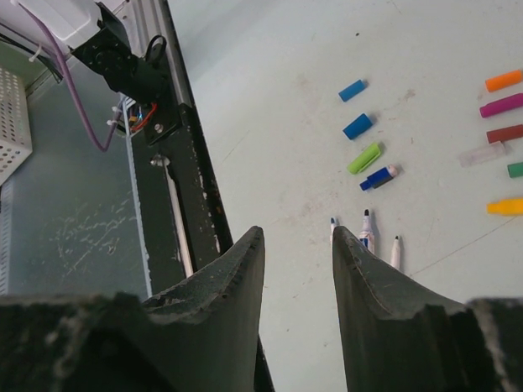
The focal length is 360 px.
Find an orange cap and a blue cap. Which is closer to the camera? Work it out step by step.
Orange cap: pixel (512, 77), depth ≈ 34.3 cm
Blue cap: pixel (362, 123), depth ≈ 40.1 cm
Depths: 34.3 < 40.1
Answer: orange cap
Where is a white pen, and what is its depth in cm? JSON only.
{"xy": [366, 230], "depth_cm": 36.6}
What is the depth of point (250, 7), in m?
0.57
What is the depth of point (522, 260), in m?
0.30
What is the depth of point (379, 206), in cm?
37.5
